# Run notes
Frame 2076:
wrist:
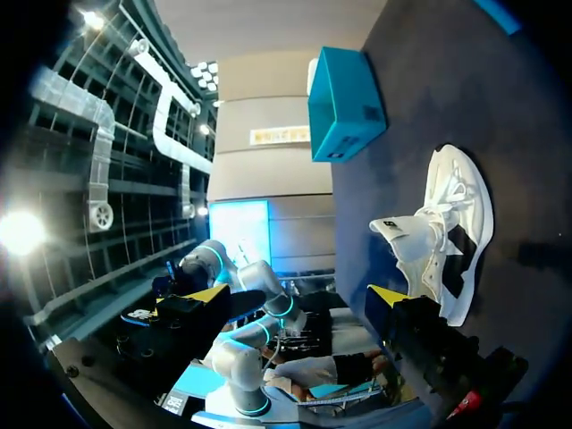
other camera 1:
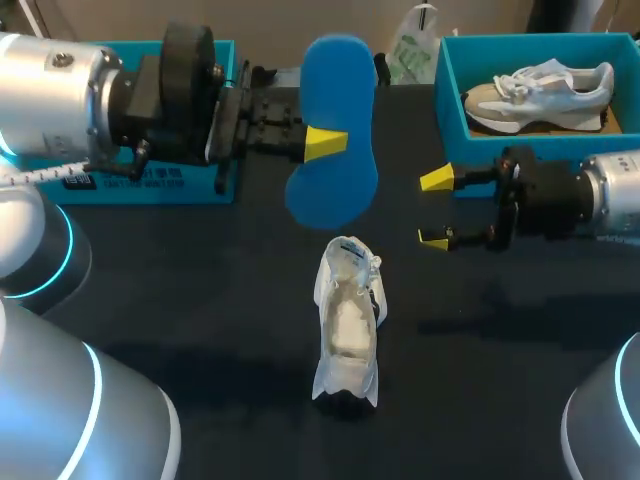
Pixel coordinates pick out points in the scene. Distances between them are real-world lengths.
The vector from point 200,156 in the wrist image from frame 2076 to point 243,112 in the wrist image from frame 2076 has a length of 442cm.
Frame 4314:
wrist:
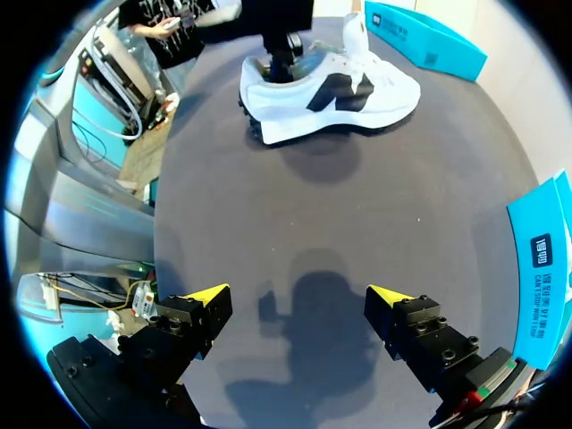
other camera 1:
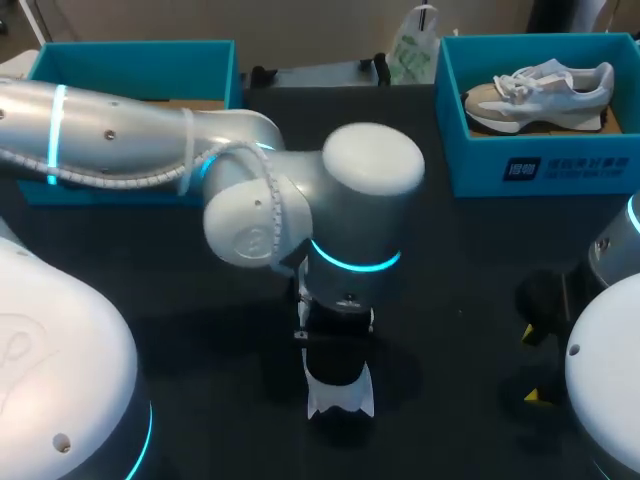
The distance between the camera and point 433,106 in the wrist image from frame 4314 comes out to 26cm.
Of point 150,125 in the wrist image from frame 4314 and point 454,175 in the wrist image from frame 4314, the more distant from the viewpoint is point 150,125 in the wrist image from frame 4314.
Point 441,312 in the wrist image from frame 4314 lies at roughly 17cm from the camera.
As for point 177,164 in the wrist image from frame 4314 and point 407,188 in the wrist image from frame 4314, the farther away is point 177,164 in the wrist image from frame 4314.
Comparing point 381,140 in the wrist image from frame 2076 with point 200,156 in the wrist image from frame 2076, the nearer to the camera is point 381,140 in the wrist image from frame 2076.
